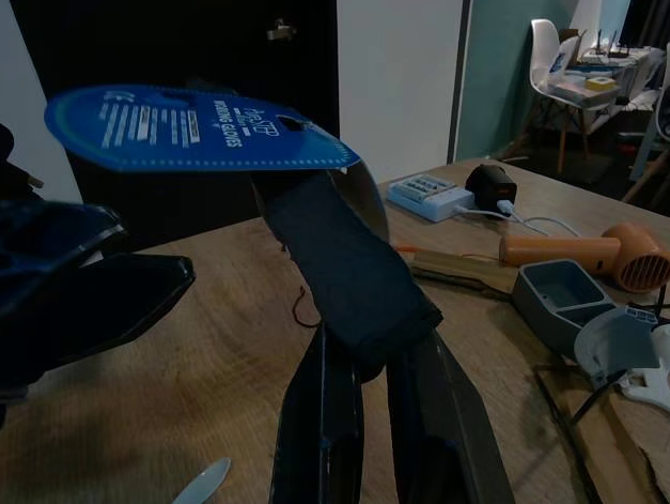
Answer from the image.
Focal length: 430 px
the black strip at (349, 274) z distance from camera (cm): 8.5
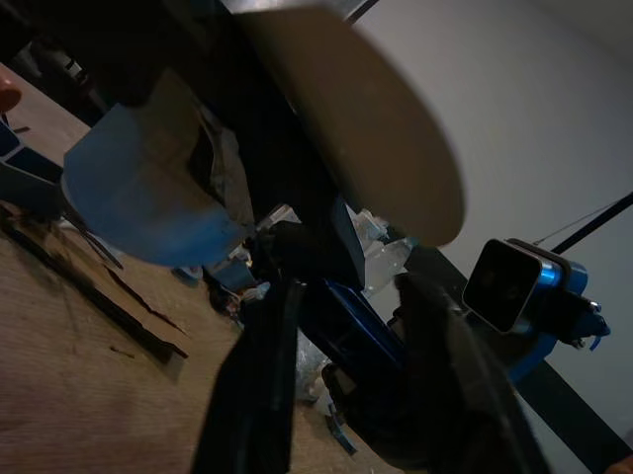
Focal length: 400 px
the point at (171, 279) z distance from camera (cm): 43.2
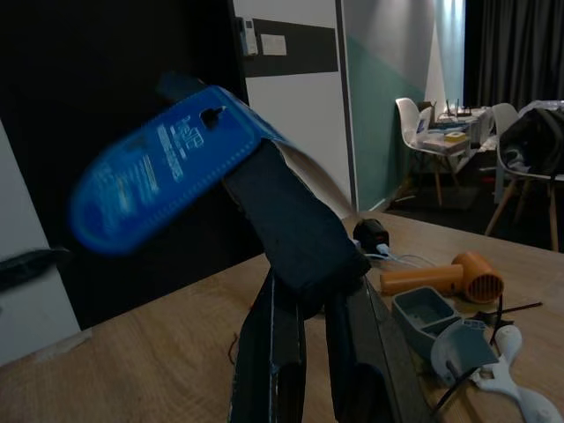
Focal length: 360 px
the point at (75, 345) z distance from camera (cm): 48.5
